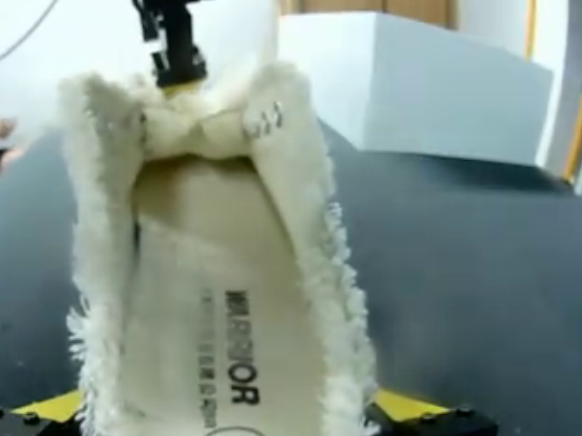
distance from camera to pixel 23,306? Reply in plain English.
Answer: The camera's distance to pixel 23,306 comes out to 0.139 meters.
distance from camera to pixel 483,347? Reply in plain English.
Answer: The camera's distance to pixel 483,347 comes out to 0.143 meters.
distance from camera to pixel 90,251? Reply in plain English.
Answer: The camera's distance to pixel 90,251 comes out to 0.098 meters.
